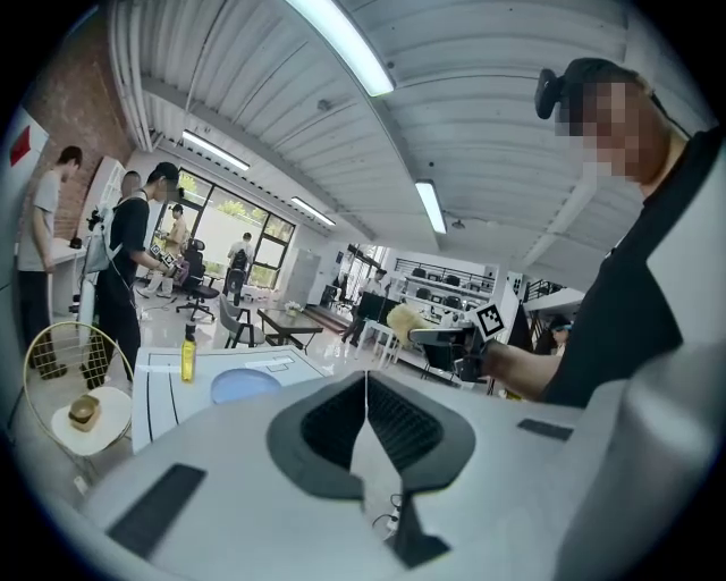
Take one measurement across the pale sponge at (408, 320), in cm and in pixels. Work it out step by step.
Real span ≈ 6.6 cm
Opposite edges: (393, 332), (418, 313)
Span in the image = sqrt((418 - 393)^2 + (332 - 313)^2) = 31 px
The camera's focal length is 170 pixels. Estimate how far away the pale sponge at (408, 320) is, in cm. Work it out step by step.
Depth = focal length * real span / span in the image = 170 * 6.6 / 31 = 36.2 cm
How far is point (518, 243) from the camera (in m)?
2.484
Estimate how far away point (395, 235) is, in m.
4.271
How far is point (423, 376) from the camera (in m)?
2.935
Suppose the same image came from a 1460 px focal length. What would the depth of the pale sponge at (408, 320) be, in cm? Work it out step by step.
Depth = focal length * real span / span in the image = 1460 * 6.6 / 31 = 310.8 cm
